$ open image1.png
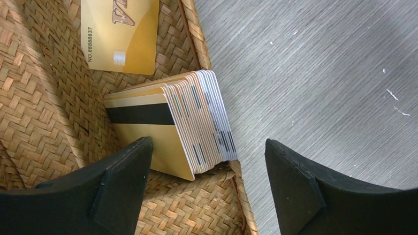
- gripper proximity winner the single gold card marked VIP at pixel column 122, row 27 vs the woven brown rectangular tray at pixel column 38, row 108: the single gold card marked VIP
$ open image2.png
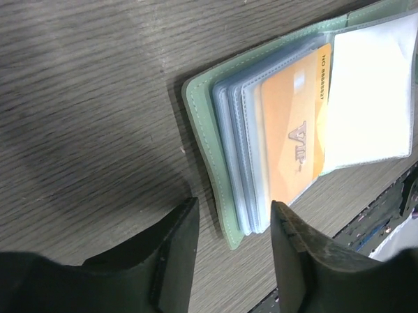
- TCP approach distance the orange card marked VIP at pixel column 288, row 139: 2.9 cm
